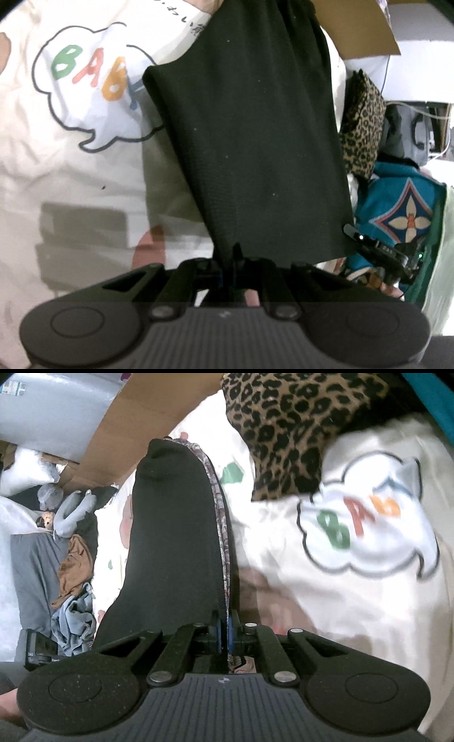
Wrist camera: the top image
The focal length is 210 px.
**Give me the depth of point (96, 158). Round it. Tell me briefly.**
Depth: 0.16 meters.

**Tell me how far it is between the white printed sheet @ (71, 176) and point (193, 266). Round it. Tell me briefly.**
approx 0.14 meters

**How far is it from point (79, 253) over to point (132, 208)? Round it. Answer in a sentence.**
I'd say 0.07 meters.

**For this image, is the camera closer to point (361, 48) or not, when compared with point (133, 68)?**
no

